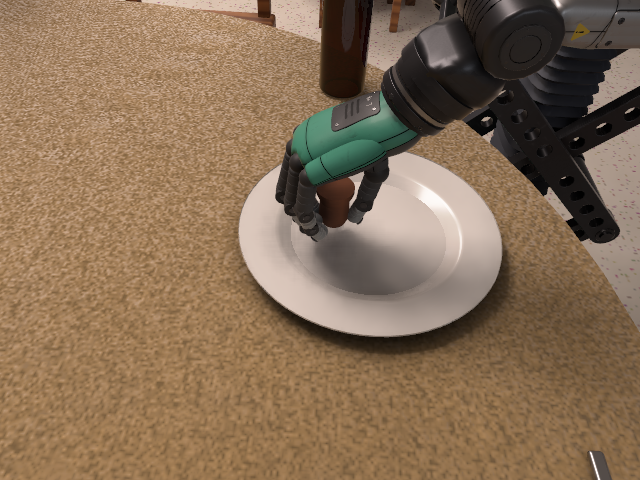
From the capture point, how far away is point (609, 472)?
34.6 centimetres

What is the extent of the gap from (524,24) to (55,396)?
0.414 m

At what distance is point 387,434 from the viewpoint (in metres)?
0.364

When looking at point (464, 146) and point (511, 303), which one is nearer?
point (511, 303)

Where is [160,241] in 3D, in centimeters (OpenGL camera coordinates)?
(-15.9, -0.1, -48.5)

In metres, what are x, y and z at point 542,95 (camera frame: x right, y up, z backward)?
(0.358, 0.233, -0.785)

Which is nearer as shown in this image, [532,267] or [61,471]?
[61,471]

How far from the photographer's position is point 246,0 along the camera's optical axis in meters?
2.695

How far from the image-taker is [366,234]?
49.5 cm

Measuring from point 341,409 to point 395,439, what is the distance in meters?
0.045

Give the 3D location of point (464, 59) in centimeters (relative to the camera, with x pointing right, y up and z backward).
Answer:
(9.2, 11.4, -30.9)

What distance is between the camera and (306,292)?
0.430 m

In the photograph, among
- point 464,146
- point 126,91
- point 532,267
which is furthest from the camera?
point 126,91

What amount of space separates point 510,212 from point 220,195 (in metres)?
0.317

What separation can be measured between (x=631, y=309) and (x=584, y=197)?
0.717m

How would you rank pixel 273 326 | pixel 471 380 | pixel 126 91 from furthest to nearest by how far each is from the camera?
pixel 126 91 → pixel 273 326 → pixel 471 380

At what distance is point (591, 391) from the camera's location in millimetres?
393

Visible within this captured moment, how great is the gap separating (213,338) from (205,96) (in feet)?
1.258

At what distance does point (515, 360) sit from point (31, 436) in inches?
14.95

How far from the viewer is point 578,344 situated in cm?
42.3

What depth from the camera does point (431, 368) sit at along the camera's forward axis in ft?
1.319

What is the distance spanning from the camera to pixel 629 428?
374 mm

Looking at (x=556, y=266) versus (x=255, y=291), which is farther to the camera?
(x=556, y=266)
